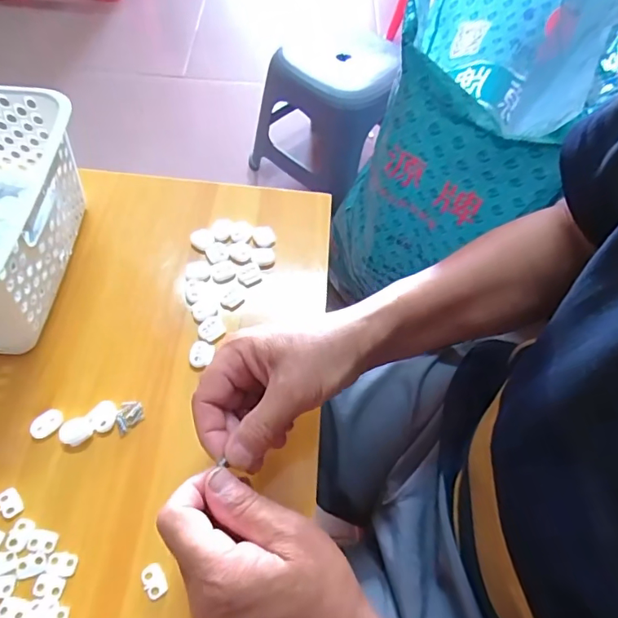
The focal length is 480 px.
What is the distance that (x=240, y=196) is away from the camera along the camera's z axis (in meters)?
0.494

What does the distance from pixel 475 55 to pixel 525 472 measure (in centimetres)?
64.2

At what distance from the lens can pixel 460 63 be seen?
72.1 centimetres

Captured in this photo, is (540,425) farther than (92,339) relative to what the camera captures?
No

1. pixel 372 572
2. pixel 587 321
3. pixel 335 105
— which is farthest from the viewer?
pixel 335 105

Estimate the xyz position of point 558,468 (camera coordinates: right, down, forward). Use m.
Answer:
(0.148, 0.094, 0.295)

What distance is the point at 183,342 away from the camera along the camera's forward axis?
40.1cm

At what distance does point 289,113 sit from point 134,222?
841 millimetres

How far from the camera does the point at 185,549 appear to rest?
252mm

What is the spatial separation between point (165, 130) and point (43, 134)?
1.161 m

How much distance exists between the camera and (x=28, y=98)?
377 millimetres

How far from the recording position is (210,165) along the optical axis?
1635mm

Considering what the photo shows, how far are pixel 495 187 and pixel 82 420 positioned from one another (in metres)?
0.436

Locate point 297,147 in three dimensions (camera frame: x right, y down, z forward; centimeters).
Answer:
(-3.4, -44.8, 129.4)

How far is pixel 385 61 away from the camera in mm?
1003

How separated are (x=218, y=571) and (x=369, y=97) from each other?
888mm

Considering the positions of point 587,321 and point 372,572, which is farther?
point 372,572

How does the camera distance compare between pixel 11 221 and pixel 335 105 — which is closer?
pixel 11 221

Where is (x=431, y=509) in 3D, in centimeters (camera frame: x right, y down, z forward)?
(10.5, 17.2, 42.2)

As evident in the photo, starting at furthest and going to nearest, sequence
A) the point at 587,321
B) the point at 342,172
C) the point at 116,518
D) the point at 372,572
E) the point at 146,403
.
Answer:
the point at 342,172 → the point at 372,572 → the point at 146,403 → the point at 116,518 → the point at 587,321

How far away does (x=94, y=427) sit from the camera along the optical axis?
0.356 m

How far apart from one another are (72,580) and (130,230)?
30.9 centimetres

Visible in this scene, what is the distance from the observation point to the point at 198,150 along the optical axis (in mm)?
1556
